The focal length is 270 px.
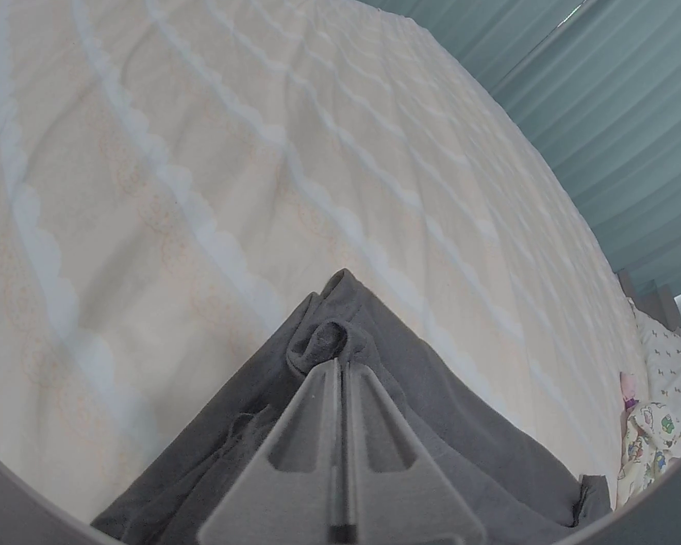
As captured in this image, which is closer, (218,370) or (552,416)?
(218,370)

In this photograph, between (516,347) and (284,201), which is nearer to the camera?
(284,201)

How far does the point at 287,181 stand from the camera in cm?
16.6

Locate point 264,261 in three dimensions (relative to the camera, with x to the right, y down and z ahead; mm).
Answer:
(-41, -5, 140)

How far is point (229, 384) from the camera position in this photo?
0.11 metres

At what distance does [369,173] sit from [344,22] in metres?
0.40

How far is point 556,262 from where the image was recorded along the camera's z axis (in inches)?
15.54

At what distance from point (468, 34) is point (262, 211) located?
5.017ft

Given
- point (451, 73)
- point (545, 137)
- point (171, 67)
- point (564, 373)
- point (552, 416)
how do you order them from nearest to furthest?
point (171, 67) → point (552, 416) → point (564, 373) → point (451, 73) → point (545, 137)

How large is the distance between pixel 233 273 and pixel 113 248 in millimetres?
60

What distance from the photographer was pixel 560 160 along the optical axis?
103.2 cm

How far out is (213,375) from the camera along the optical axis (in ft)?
0.36

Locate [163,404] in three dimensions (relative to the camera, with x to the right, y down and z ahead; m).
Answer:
(-0.073, 0.057, 0.095)

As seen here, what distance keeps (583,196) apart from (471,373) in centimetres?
153.2

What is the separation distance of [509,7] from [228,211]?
5.122 feet

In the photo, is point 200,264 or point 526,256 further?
point 526,256

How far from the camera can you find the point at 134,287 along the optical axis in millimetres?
103

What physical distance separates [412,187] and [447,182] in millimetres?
73

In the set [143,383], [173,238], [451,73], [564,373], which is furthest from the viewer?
[451,73]

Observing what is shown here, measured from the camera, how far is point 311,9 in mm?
311

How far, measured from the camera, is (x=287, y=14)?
27.1cm

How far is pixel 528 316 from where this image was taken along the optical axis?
0.863 ft

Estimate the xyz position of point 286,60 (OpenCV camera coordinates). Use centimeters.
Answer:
(-5.8, -21.9, 22.2)
